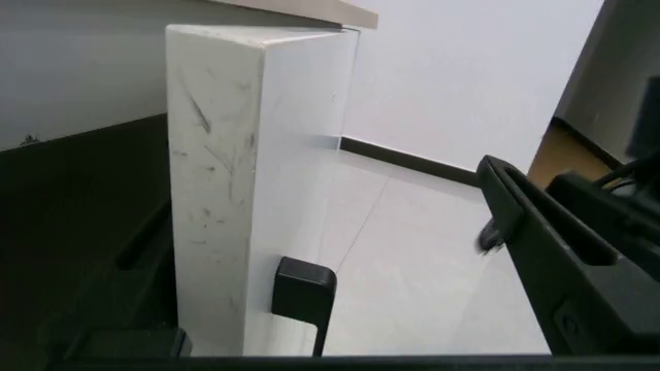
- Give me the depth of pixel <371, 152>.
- 167.4 cm
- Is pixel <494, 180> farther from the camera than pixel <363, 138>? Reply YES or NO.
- NO
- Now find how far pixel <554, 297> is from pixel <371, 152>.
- 160.8 cm
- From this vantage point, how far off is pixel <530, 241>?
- 9.7 cm
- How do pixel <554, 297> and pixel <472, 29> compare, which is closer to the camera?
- Pixel <554, 297>
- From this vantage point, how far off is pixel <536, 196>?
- 10.2 cm
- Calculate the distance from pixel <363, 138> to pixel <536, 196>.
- 158.1 cm
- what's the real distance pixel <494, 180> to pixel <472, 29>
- 147.8 cm
